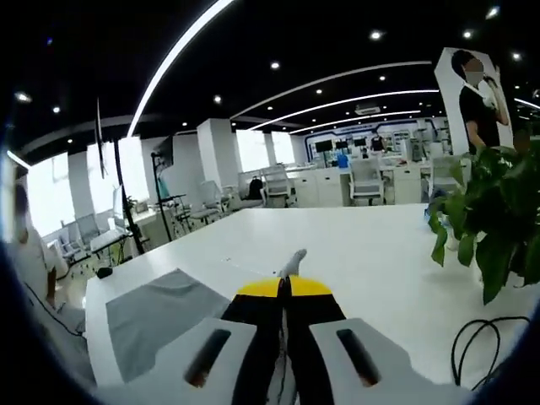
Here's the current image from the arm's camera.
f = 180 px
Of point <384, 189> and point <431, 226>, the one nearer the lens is point <431, 226>.
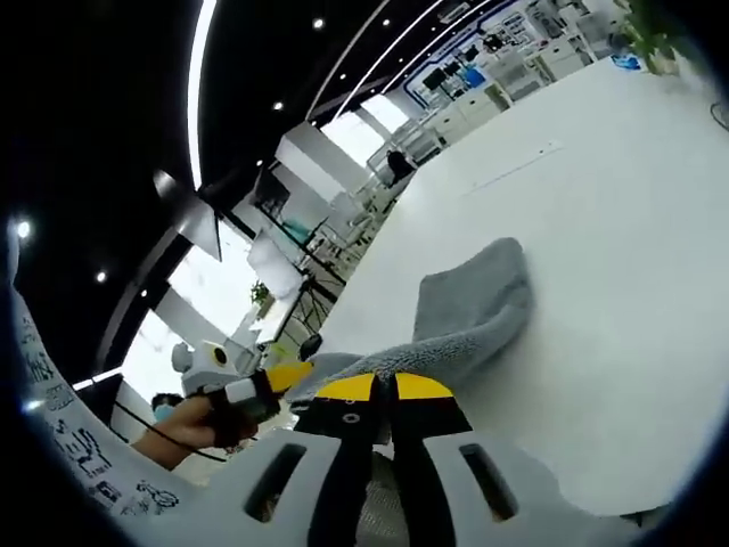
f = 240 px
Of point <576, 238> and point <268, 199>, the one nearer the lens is point <576, 238>.
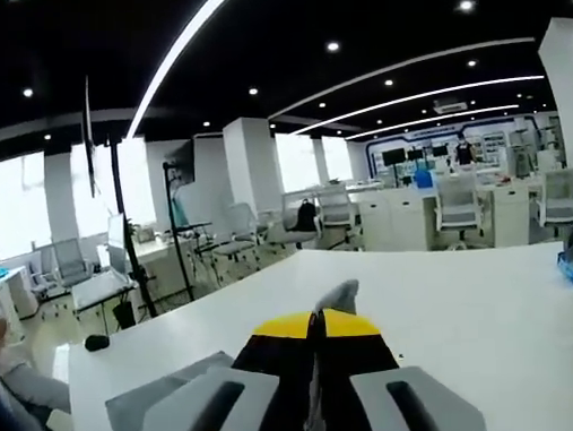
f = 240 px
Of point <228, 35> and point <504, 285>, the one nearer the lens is point <504, 285>.
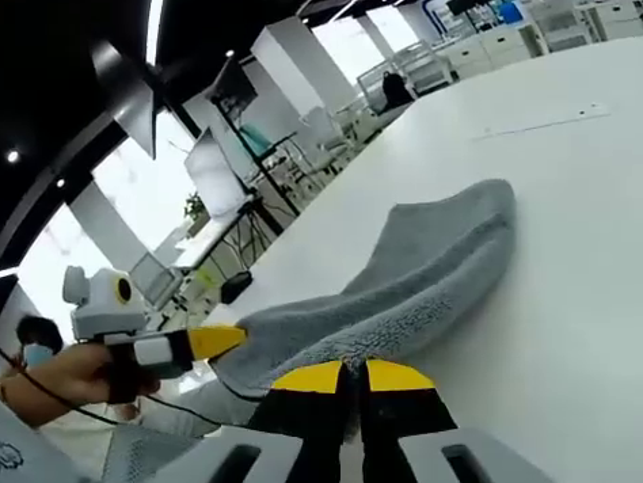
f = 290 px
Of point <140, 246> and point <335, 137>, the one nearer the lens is point <335, 137>.
